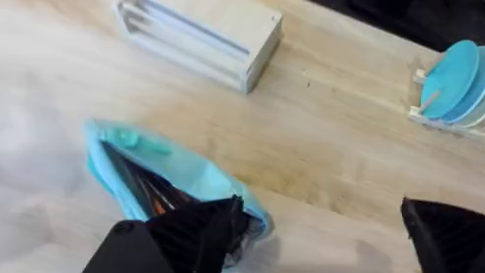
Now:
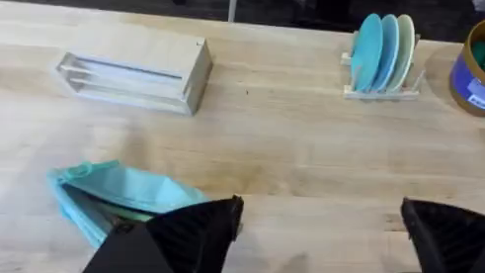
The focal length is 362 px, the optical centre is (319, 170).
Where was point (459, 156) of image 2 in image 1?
out of view
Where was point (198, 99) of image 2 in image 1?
[256, 78]
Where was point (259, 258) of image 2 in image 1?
[282, 268]
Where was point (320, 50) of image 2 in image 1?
[394, 60]
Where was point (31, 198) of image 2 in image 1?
[56, 139]
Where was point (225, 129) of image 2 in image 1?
[277, 118]
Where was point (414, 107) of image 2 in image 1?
[476, 147]
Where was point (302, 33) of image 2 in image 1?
[380, 35]
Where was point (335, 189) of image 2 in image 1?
[376, 214]
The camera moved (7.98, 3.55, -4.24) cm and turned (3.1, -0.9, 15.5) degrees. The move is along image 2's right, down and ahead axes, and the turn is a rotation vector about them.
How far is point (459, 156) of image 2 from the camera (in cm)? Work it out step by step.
Match in image 1: out of view, so can't triangulate
Depth by eye ≈ 57.9 cm
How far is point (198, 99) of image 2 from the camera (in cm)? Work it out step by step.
Match in image 1: (256, 78)
Lens distortion: small
With the camera's turn undone = (256, 78) rotated by (-3.1, 0.9, -15.5) degrees = (243, 118)
Disparity in x = 243 - 198 = 45 px
Pixels from centre = 243 - 319 = -76 px
Depth = (focal length · move right - pixels from centre · move ahead) / disparity = (362 · 7.98 - (-76) · (-4.24)) / 45 = (2888.76 - 322.24) / 45 = 2566.52 / 45 = 57.0 cm
